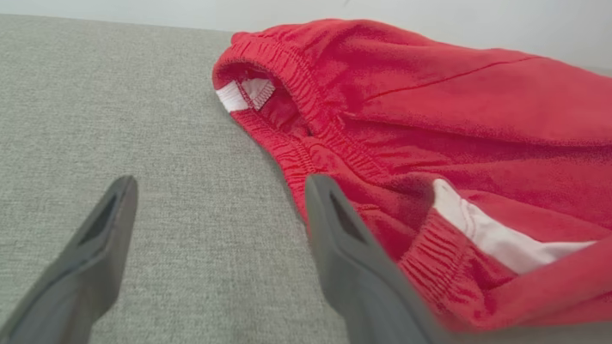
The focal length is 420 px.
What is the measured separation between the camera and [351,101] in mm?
256

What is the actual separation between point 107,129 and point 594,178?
0.823 ft

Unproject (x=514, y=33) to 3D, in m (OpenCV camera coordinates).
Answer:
(0.309, -0.208, 0.699)

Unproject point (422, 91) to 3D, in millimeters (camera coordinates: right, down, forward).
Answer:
(63, -45, 251)

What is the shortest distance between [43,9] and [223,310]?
0.538m

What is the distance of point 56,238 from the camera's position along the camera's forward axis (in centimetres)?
16.6

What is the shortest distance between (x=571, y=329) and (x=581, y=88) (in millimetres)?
125

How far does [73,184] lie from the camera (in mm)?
189

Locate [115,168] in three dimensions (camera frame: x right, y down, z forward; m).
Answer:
(-0.098, -0.002, 0.204)

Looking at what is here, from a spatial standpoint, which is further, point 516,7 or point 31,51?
point 516,7

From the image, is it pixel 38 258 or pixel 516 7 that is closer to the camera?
pixel 38 258

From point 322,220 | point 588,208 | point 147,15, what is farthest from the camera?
point 147,15

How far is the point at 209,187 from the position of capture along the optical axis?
0.212 m

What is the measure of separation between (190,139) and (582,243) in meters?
0.190

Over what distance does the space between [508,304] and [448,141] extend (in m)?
0.100

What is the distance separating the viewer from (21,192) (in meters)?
0.177

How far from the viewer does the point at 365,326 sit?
0.077 metres

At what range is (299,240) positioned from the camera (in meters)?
0.203

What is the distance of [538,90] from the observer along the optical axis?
0.246 m

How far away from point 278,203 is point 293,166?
0.024 meters

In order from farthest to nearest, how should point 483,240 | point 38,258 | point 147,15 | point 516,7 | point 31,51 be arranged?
point 516,7 > point 147,15 > point 31,51 > point 483,240 > point 38,258

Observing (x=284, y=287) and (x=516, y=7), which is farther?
(x=516, y=7)

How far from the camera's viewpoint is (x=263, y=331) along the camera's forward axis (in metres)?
0.165
